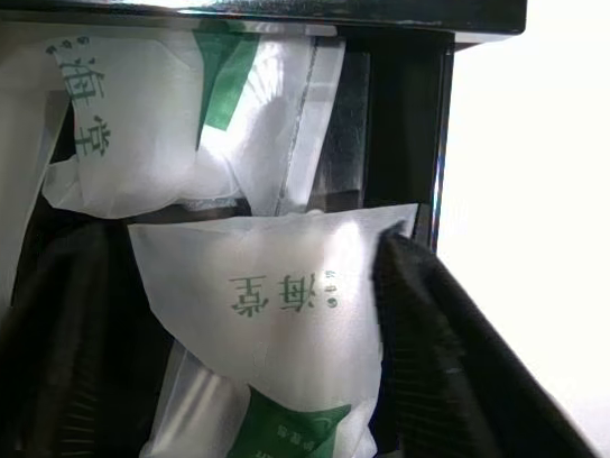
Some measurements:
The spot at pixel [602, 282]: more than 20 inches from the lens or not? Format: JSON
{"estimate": false}

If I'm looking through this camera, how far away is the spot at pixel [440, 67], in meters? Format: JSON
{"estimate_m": 0.192}

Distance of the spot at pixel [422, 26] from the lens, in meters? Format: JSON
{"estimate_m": 0.172}

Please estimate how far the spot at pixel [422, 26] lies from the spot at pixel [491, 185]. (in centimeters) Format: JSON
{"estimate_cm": 21.4}

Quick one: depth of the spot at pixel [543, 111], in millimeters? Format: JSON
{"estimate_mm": 384}

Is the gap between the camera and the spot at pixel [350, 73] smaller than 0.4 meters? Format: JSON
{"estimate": true}

